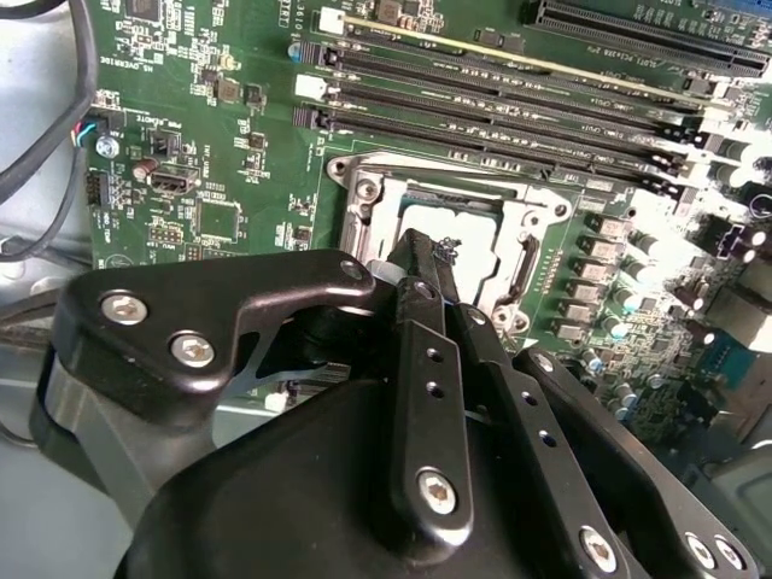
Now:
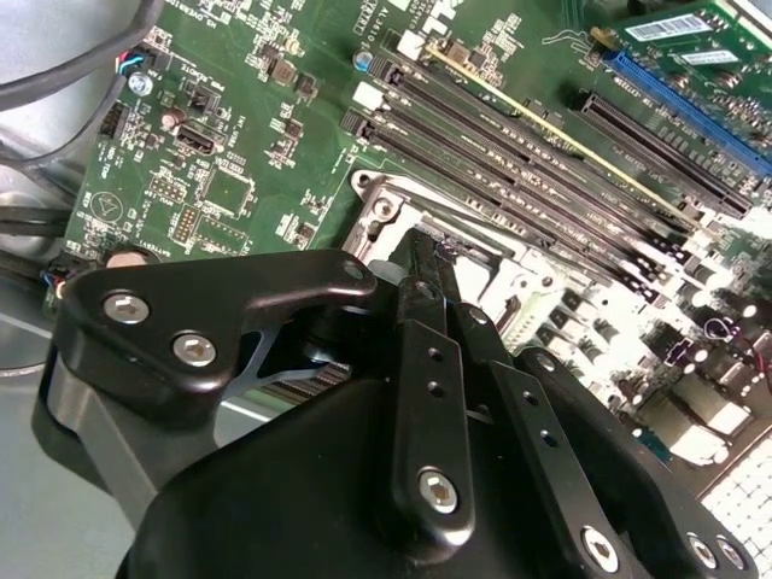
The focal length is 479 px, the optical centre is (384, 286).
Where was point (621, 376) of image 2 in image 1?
[676, 284]
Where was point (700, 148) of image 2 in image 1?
[689, 14]
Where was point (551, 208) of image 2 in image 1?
[540, 134]
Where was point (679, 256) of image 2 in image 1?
[698, 140]
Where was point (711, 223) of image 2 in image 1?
[728, 91]
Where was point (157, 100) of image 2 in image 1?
[127, 157]
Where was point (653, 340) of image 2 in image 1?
[699, 237]
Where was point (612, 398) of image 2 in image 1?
[672, 310]
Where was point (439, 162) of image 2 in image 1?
[407, 126]
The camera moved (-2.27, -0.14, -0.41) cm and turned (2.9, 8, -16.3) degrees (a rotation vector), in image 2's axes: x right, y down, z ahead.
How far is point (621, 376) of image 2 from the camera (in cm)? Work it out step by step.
Same point in image 1: (676, 284)
Lens distortion: small
Corrected for the turn = (676, 284) rotated by (-2.9, -8, 16.3) degrees = (579, 375)
Shift in x = 579 - 621 = -42 px
Pixels from centre = 579 - 384 = 195 px
Depth = (focal length * move right - pixels from centre * move ahead) / shift = (479 * (-2.27) - 195 * (-0.41)) / (-42) = (-1087.33 - (-79.95)) / (-42) = -1007.38 / (-42) = 24.0 cm
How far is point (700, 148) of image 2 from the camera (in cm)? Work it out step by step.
Same point in image 1: (689, 14)
Lens distortion: small
Corrected for the turn = (689, 14) rotated by (-2.9, -8, 16.3) degrees = (650, 142)
Shift in x = 650 - 700 = -50 px
Pixels from centre = 650 - 384 = 266 px
Depth = (focal length * move right - pixels from centre * move ahead) / shift = (479 * (-2.27) - 266 * (-0.41)) / (-50) = (-1087.33 - (-109.06)) / (-50) = -978.27 / (-50) = 19.6 cm
